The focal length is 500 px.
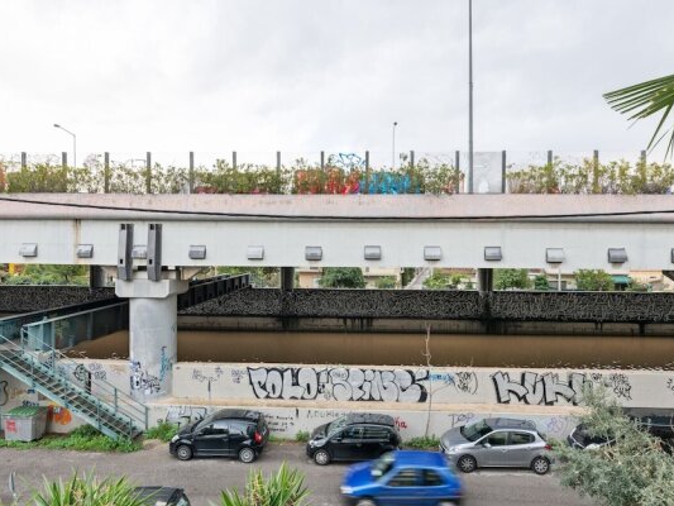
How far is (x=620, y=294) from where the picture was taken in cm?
3570

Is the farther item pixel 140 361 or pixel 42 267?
pixel 42 267

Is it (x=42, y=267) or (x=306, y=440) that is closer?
(x=306, y=440)

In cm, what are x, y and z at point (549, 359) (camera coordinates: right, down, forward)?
(1208, 607, 2862)

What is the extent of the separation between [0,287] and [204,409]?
3137cm

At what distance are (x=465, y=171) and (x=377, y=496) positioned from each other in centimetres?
1107

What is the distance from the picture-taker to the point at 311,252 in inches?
678

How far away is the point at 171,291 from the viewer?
17085 mm

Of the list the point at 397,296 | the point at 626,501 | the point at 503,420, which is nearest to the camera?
the point at 626,501

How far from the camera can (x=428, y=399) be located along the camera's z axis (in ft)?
53.0

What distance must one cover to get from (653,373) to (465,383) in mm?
5793

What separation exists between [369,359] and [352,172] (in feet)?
47.1

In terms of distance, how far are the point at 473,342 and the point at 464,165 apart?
62.8 feet

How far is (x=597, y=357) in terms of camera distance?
1166 inches

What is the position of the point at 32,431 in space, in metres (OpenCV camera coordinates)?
(-9.01, 5.29, 14.96)

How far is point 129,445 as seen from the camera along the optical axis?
14626 millimetres

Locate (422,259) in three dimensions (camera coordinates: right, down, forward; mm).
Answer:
(2915, 235, 17067)

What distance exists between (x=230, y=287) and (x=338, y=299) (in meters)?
8.02

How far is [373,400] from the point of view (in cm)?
1632

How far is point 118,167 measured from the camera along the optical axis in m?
18.2

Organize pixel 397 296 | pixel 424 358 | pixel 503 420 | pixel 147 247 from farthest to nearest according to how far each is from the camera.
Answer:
1. pixel 397 296
2. pixel 424 358
3. pixel 147 247
4. pixel 503 420

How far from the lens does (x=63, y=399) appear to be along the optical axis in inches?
591

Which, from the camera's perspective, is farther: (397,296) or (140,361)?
(397,296)
